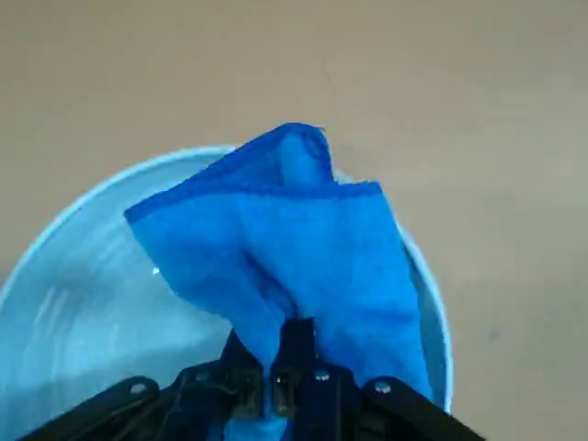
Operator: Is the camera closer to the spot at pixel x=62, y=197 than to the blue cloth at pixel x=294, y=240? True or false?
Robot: false
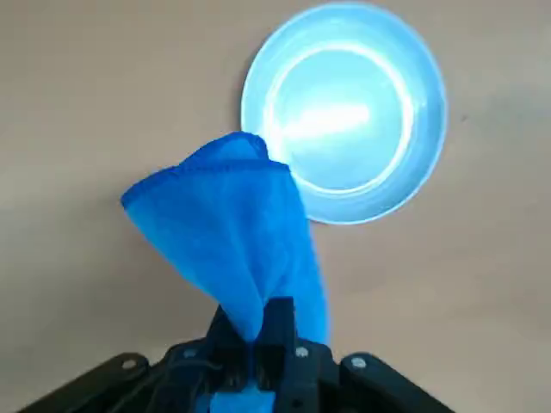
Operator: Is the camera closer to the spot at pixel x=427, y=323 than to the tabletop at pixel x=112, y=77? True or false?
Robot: false
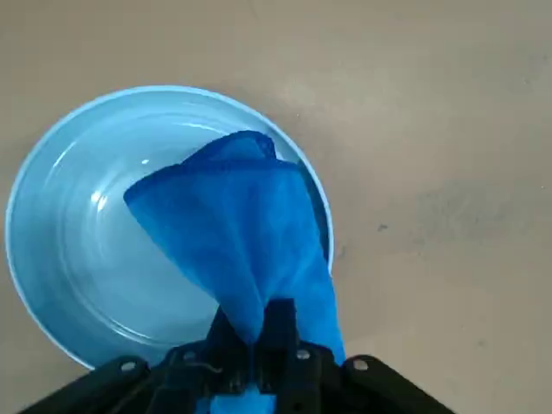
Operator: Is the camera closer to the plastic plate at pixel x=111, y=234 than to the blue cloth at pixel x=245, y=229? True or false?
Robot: false
